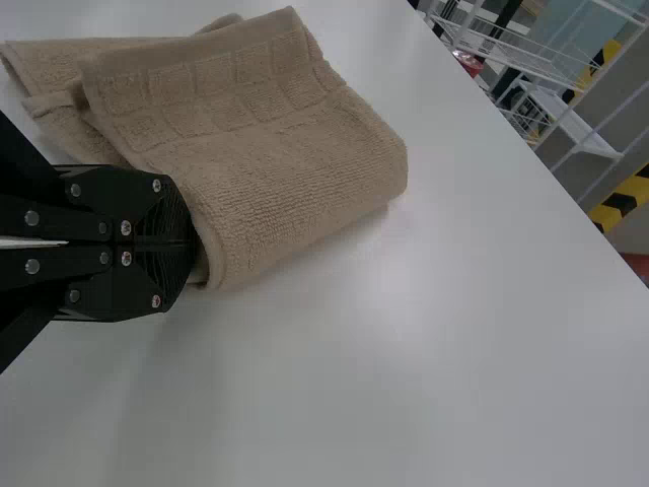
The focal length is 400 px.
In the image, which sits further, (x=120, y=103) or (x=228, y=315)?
(x=120, y=103)

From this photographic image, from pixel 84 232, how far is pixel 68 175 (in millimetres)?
18

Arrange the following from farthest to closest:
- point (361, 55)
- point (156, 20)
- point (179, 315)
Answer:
point (361, 55), point (156, 20), point (179, 315)

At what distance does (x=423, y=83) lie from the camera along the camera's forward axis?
1.709 feet

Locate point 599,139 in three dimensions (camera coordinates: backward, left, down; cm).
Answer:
(-181.6, -124.2, -46.8)

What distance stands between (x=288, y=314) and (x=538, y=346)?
17.3 cm

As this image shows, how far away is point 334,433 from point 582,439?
0.152m

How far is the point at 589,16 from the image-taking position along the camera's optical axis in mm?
1938

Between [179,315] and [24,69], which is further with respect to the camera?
[24,69]

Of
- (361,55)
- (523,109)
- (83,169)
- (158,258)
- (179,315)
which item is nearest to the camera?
(83,169)

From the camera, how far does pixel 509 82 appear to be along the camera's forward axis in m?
2.431

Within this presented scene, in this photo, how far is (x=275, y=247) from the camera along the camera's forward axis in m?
0.220

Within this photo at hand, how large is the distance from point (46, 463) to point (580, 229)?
44.9 centimetres

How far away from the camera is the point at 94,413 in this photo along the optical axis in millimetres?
153

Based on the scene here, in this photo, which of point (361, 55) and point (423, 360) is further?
point (361, 55)

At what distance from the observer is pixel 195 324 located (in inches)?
7.61

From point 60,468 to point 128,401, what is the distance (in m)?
0.029

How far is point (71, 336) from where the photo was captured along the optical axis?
0.168 m

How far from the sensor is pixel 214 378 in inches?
7.03

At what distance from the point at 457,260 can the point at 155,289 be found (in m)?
0.220

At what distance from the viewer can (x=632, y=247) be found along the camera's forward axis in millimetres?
2195

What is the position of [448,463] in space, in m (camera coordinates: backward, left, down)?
(-0.190, -0.057, 0.107)

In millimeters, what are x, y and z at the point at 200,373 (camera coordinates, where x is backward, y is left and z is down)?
(-178, 58, 60)
